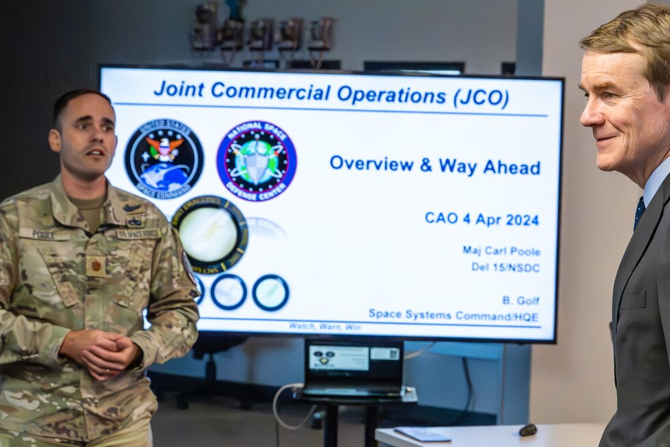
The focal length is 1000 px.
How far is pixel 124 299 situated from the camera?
8.78 feet

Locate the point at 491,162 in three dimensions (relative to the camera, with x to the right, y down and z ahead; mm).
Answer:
(561, -219, 3582)

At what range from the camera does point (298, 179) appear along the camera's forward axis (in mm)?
3587

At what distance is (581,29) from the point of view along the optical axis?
12.5 ft

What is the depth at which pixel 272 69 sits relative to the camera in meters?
3.47

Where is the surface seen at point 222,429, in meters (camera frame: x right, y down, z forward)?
(-0.69, 1.26, 6.17)

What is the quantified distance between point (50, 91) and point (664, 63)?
7.24 meters

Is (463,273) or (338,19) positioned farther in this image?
(338,19)

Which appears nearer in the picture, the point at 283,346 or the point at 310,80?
the point at 310,80

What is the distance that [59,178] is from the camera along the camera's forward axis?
2.76 m

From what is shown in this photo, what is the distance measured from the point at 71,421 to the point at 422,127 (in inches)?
65.2

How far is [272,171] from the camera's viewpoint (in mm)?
3583

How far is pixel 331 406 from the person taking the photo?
371cm

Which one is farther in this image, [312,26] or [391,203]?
[312,26]

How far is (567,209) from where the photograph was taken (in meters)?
3.81

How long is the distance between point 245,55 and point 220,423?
255cm

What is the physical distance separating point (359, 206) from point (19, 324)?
4.63 ft

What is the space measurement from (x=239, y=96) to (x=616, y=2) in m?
1.48

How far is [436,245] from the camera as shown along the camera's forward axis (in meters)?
3.59

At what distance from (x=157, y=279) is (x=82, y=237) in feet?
0.85

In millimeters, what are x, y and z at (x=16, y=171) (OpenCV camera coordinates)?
(-2491, -407, 8053)
